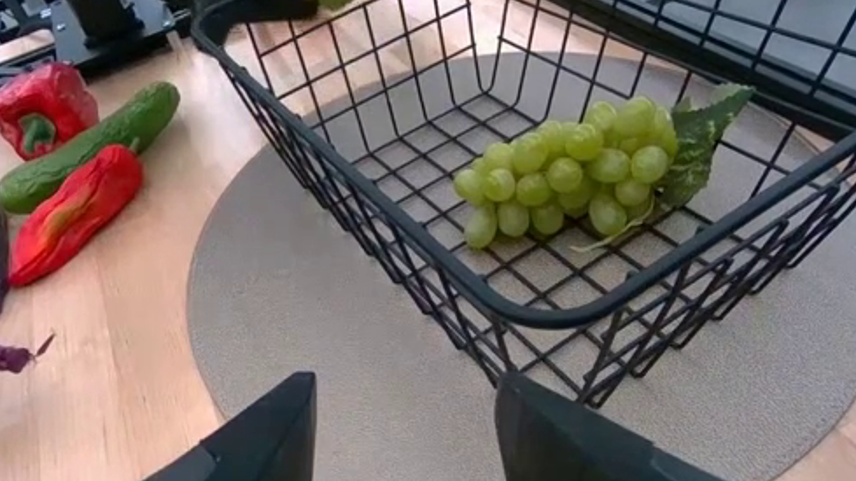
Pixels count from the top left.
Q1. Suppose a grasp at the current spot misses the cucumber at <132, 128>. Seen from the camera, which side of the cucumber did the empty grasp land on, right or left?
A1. right

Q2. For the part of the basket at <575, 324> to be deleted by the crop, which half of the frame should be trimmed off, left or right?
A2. right

